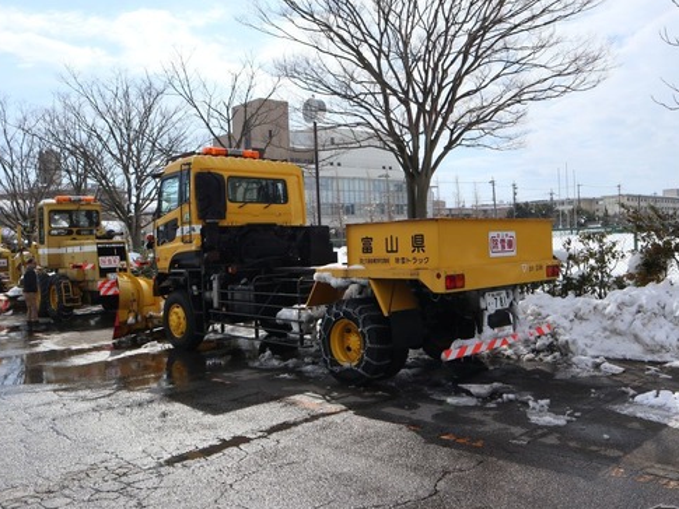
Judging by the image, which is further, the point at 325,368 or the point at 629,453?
the point at 325,368

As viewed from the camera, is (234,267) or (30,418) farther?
(234,267)

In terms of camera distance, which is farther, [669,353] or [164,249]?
[164,249]

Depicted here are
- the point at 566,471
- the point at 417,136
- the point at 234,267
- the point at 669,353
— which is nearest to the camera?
the point at 566,471

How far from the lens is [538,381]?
22.1 feet

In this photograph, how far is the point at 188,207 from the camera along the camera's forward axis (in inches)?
372

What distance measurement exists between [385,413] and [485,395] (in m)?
1.13

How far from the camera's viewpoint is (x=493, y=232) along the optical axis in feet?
22.0

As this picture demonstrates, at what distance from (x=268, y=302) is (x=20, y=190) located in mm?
24582

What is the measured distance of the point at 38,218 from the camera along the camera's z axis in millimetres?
17272

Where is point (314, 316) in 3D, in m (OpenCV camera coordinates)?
(-0.32, 0.81, 7.89)

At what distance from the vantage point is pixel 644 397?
18.7ft

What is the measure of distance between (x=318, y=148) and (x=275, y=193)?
965 centimetres

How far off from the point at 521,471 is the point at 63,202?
1574 cm

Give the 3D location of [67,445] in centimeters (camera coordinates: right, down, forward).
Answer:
(-237, 168, 548)

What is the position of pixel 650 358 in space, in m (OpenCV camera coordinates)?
(3.96, 1.33, 7.44)

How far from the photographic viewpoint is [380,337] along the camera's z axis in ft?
21.9

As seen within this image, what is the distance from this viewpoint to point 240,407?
21.2 ft

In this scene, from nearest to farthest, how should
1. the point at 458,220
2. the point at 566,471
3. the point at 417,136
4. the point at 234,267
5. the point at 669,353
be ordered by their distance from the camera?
1. the point at 566,471
2. the point at 458,220
3. the point at 669,353
4. the point at 234,267
5. the point at 417,136

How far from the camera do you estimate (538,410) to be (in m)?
5.66

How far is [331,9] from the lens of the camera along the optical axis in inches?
570

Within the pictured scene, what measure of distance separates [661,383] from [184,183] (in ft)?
23.6

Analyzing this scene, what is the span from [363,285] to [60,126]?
72.6 feet
